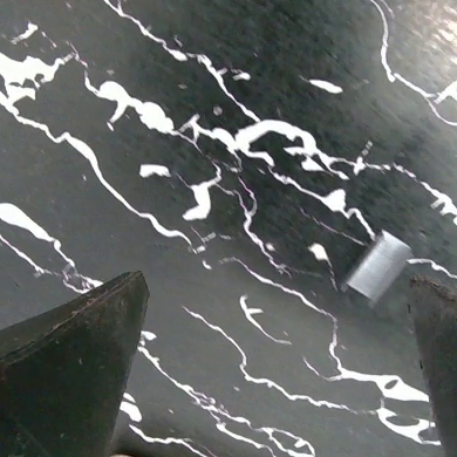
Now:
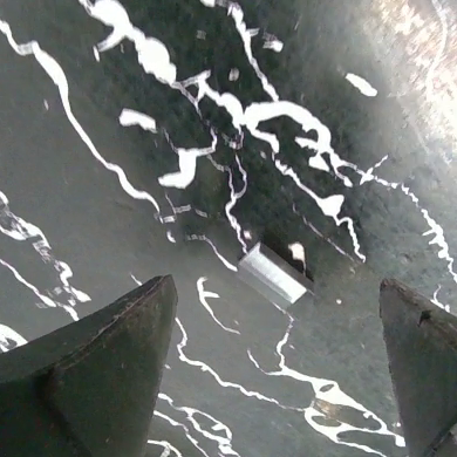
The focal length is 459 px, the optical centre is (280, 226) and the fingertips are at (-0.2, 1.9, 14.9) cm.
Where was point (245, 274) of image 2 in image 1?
[279, 285]
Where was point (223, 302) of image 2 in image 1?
[268, 316]
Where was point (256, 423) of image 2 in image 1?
[334, 434]
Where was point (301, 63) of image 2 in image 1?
[269, 84]
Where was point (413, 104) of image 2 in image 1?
[377, 89]
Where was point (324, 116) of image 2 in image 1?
[302, 123]
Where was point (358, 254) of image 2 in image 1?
[376, 240]
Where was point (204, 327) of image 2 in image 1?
[258, 343]
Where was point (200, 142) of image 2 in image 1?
[207, 174]
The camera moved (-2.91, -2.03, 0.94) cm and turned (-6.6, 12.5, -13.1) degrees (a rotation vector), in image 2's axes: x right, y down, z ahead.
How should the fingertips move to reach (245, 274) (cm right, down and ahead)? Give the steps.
In image 1: (279, 285)
Lens distortion: small
Without the rotation = (279, 285) rotated by (6.6, -12.5, 13.1) degrees = (171, 220)
Parallax in x = 171 - 245 = -74 px
Pixels from centre = 171 - 280 = -109 px
Depth = (focal length * move right - pixels from centre * move ahead) / parallax = (459 * (-2.91) - (-109) * 0.94) / (-74) = (-1335.69 - (-102.46)) / (-74) = -1233.23 / (-74) = 16.7 cm
Right of the camera = (x - centre x) * depth / focal length = (245 - 280) * 16.7 / 459 = -1.3 cm
Down from the camera = (y - centre y) * depth / focal length = (274 - 226) * 16.7 / 459 = 1.7 cm
Offset = (right, down, depth) - fingertips = (-1.3, 1.7, 16.7) - (-0.2, 1.9, 14.9) = (-1.1, -0.2, 1.8) cm
Is that point where the fingertips would close? maybe
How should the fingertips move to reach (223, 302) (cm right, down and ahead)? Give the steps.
In image 1: (268, 316)
Lens distortion: small
Without the rotation = (268, 316) rotated by (6.6, -12.5, 13.1) degrees = (153, 248)
Parallax in x = 153 - 223 = -70 px
Pixels from centre = 153 - 280 = -127 px
Depth = (focal length * move right - pixels from centre * move ahead) / parallax = (459 * (-2.91) - (-127) * 0.94) / (-70) = (-1335.69 - (-119.38)) / (-70) = -1216.31 / (-70) = 17.4 cm
Right of the camera = (x - centre x) * depth / focal length = (223 - 280) * 17.4 / 459 = -2.2 cm
Down from the camera = (y - centre y) * depth / focal length = (302 - 226) * 17.4 / 459 = 2.9 cm
Offset = (right, down, depth) - fingertips = (-2.2, 2.9, 17.4) - (-0.2, 1.9, 14.9) = (-2.0, 1.0, 2.5) cm
Is that point where the fingertips would close? no
